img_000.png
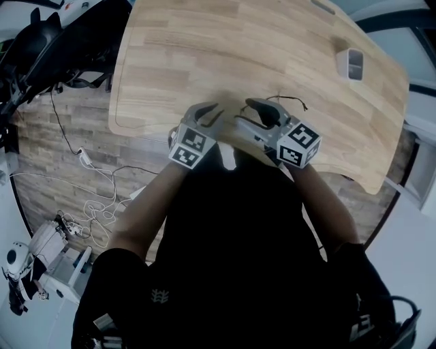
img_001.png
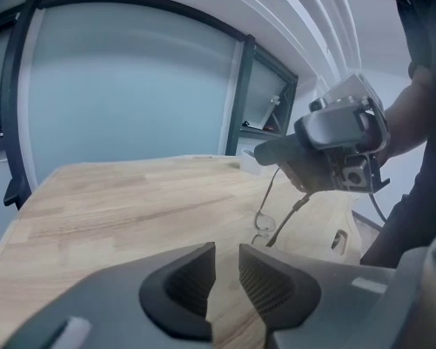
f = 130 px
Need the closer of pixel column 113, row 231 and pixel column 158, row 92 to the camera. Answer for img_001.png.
pixel column 113, row 231
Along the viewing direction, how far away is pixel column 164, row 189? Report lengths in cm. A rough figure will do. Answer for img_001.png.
approx. 36 cm
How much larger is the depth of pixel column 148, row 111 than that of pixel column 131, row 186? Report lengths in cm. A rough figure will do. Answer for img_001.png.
approx. 49 cm
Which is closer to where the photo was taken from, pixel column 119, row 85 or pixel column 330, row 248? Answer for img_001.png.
pixel column 330, row 248
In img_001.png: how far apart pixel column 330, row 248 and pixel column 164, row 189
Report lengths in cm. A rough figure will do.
approx. 45 cm
